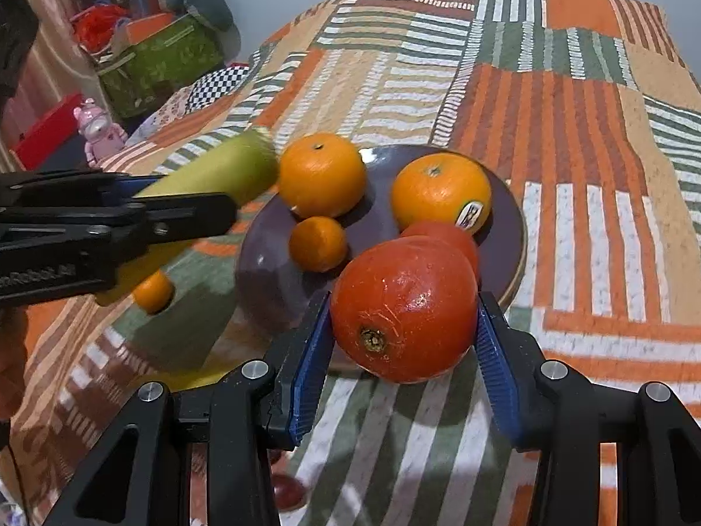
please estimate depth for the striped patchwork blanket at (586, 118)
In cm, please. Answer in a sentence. The camera is separated from the striped patchwork blanket at (586, 118) by 31.4 centimetres.
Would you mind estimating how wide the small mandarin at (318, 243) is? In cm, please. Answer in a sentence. The small mandarin at (318, 243) is approximately 3.8 centimetres in width.
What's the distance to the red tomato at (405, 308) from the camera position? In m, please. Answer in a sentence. The camera sees the red tomato at (405, 308) at a depth of 0.094 metres.
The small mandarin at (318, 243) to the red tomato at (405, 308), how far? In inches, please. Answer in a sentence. The segment joining the small mandarin at (318, 243) and the red tomato at (405, 308) has a length of 5.2 inches.
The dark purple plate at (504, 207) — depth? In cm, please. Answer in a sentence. The distance between the lens and the dark purple plate at (504, 207) is 23.0 centimetres.
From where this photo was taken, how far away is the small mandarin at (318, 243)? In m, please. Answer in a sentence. The small mandarin at (318, 243) appears at a camera distance of 0.215 metres.
